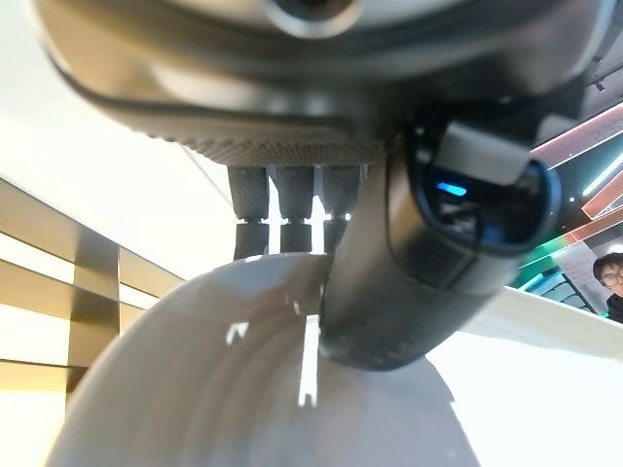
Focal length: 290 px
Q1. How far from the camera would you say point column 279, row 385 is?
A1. About 8.0 centimeters from the camera.

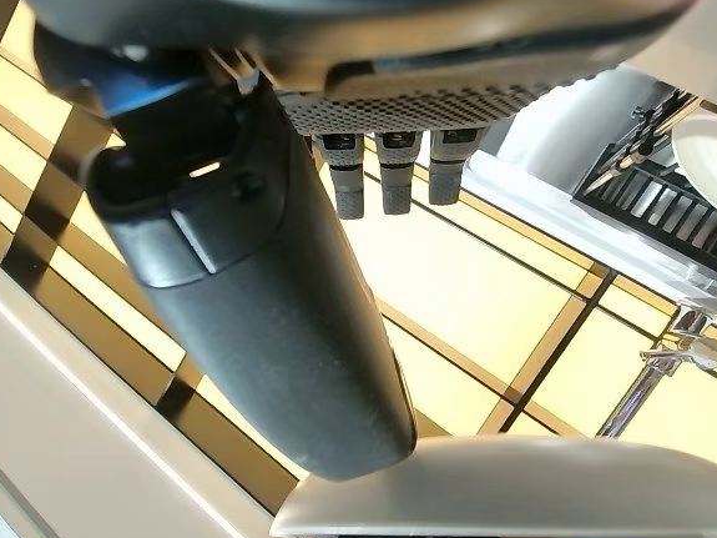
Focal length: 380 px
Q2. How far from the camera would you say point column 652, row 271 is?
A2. About 50.8 centimeters from the camera.

